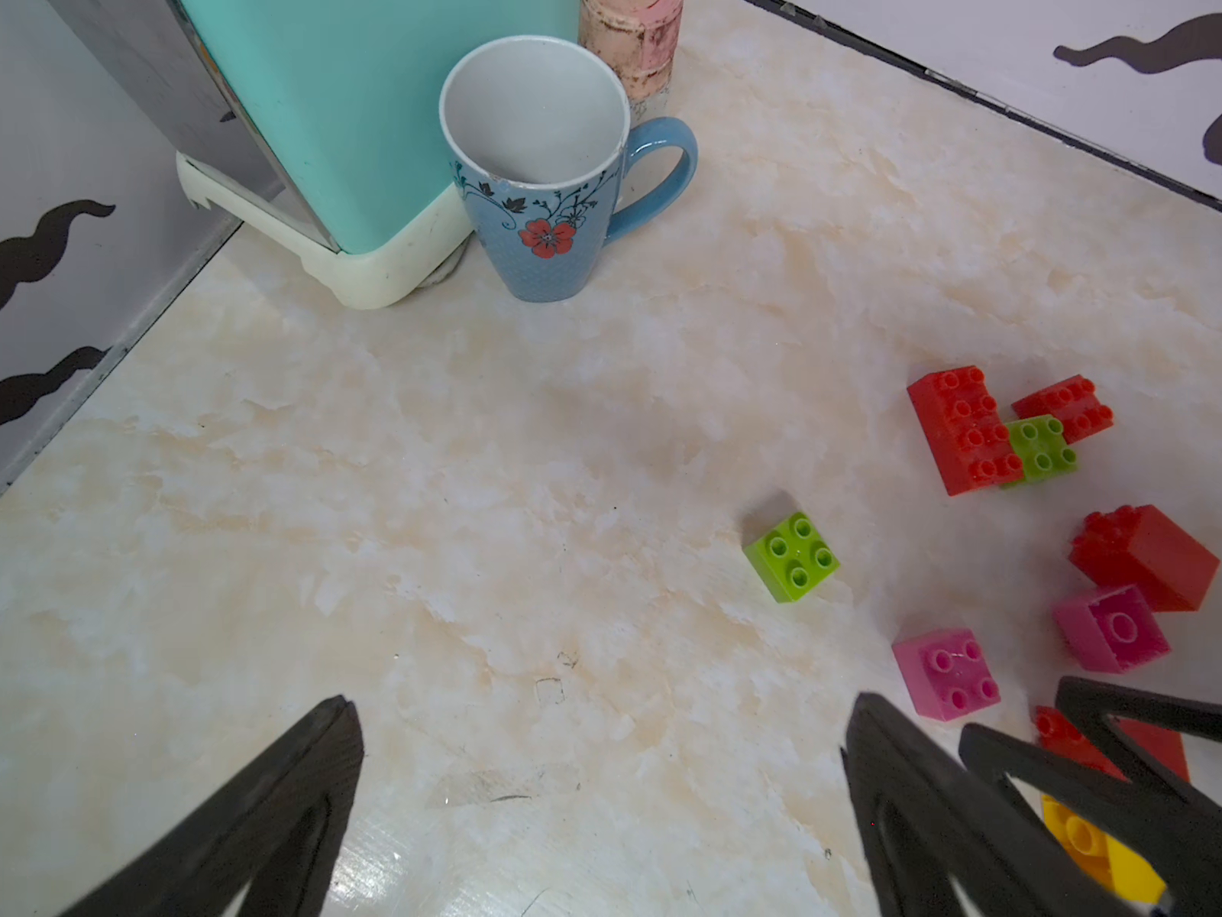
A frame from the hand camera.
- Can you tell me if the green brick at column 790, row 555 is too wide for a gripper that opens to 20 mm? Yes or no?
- Yes.
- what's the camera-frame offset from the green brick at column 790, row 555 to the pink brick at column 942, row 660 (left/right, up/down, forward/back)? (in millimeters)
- 68 mm right, 44 mm down, 10 mm back.
